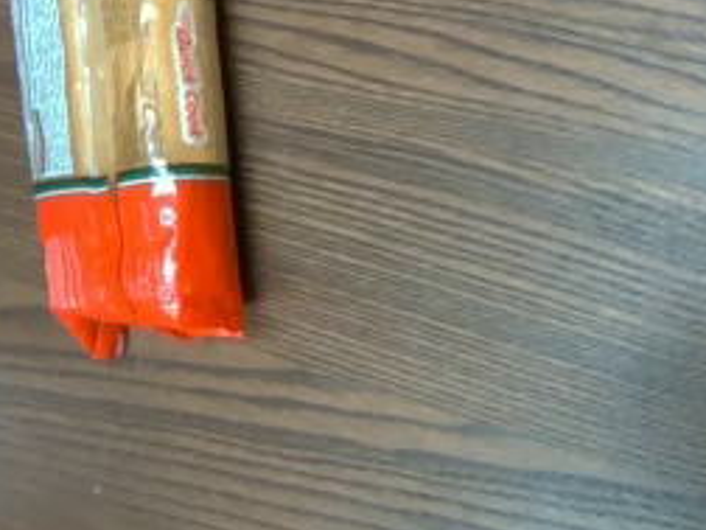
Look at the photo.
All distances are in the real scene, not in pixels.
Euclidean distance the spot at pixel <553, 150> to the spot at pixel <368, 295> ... 87 mm.
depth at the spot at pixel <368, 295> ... 343 mm.
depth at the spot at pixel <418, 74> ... 328 mm.
